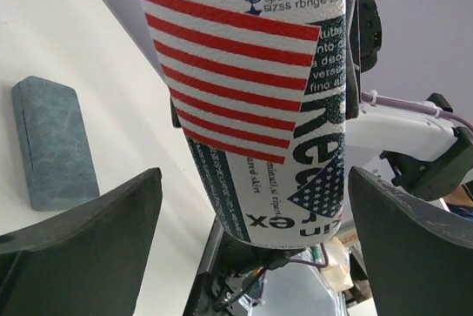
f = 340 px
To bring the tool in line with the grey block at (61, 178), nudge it left.
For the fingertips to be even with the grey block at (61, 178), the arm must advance 0.11 meters.
